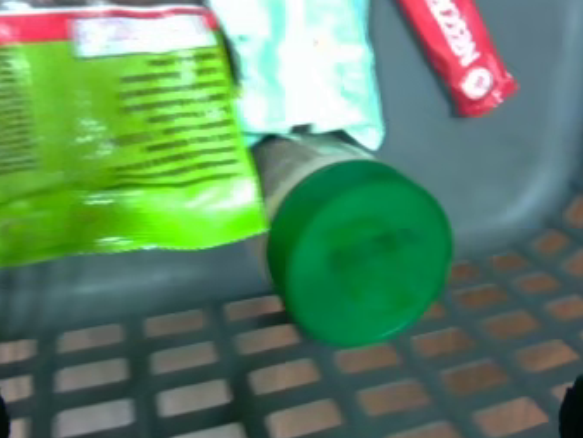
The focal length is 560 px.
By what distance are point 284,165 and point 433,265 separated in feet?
0.222

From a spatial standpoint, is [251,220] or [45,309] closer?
[251,220]

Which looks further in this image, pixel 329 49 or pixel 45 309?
pixel 45 309

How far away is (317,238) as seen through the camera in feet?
0.625

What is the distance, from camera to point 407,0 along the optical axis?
251mm

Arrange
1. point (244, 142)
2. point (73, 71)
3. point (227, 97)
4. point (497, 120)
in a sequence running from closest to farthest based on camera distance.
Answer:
1. point (73, 71)
2. point (227, 97)
3. point (244, 142)
4. point (497, 120)

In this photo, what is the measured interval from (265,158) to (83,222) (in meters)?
0.078

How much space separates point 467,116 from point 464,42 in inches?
1.49

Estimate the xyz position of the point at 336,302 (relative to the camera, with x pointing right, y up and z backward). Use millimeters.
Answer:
(16, -29, -199)

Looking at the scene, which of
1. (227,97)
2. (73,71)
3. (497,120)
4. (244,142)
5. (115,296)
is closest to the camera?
(73,71)

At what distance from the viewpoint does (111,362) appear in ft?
0.737

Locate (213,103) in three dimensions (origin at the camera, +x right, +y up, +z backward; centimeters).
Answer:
(-2.8, 4.2, -20.2)

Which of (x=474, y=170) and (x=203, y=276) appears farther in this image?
(x=474, y=170)

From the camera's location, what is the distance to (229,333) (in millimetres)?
243

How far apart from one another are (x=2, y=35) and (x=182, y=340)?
134 mm

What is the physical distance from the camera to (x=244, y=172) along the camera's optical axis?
8.26 inches

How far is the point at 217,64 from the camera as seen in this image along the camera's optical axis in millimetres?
201

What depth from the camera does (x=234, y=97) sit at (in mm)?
208

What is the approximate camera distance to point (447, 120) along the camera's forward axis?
0.938 ft

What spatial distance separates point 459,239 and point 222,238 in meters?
0.158

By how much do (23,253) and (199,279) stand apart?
0.097 m

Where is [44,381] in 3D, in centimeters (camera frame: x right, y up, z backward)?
(-9.5, -6.2, -21.4)

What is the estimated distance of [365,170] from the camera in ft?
0.650
